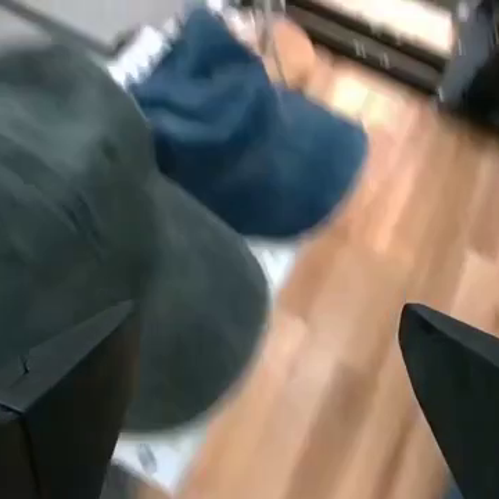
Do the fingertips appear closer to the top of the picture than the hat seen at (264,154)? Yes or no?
No.
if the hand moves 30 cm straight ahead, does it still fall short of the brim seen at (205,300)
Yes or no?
No
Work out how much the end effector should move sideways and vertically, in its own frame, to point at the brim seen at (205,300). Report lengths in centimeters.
It's 2.5 cm to the left and 5.3 cm down in the gripper's frame.
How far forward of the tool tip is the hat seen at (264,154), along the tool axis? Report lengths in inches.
The hat seen at (264,154) is 9.3 in ahead.
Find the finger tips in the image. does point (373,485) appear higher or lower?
Point (373,485) is lower in the image.
